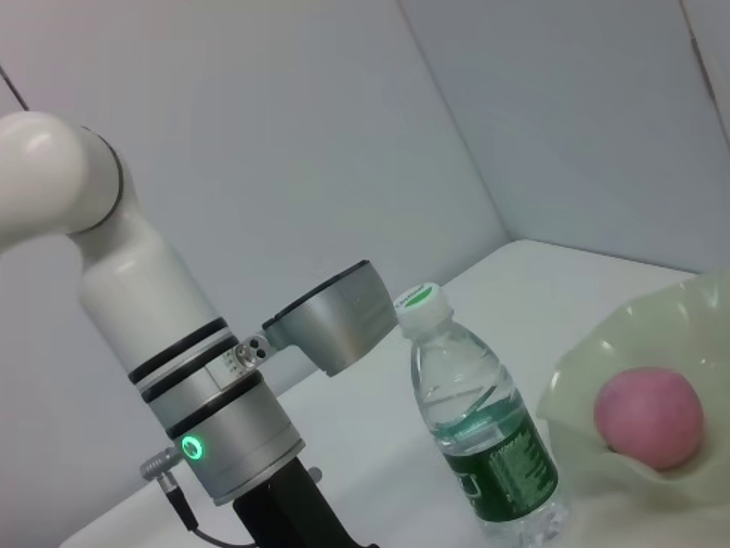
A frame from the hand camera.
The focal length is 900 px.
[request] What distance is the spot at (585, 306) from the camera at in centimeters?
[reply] 79.9
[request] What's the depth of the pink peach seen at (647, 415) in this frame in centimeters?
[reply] 53.2
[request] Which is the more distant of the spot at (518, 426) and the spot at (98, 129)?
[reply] spot at (98, 129)
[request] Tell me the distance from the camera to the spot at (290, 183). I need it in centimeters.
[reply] 93.3
